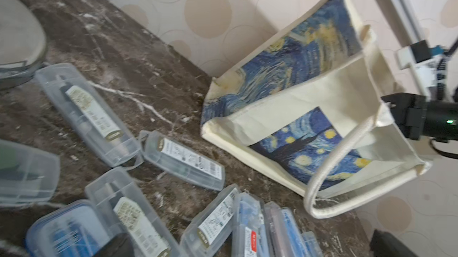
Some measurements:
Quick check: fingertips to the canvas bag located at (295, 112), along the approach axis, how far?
25.3 cm more.
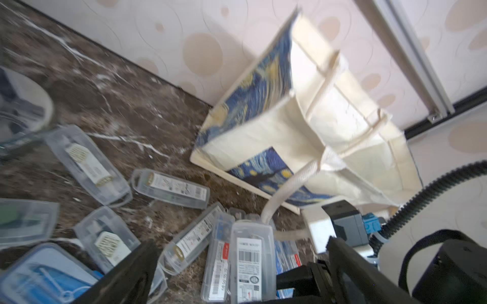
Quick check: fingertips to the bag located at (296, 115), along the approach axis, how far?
13.3 cm more.
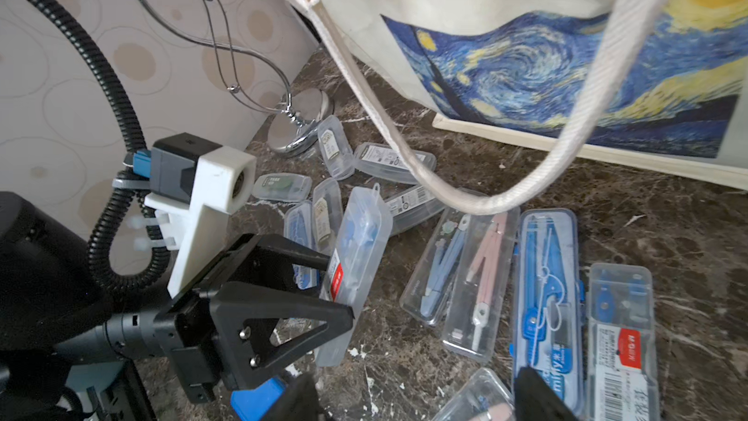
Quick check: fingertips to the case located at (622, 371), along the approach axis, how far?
8.4 cm more.
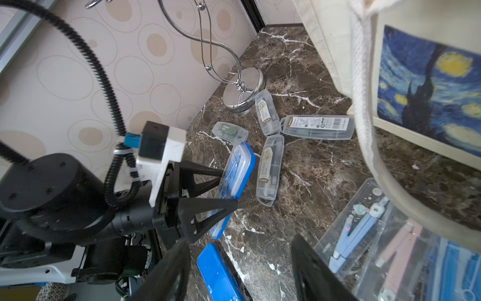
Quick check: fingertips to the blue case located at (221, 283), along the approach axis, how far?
10.4 cm more.
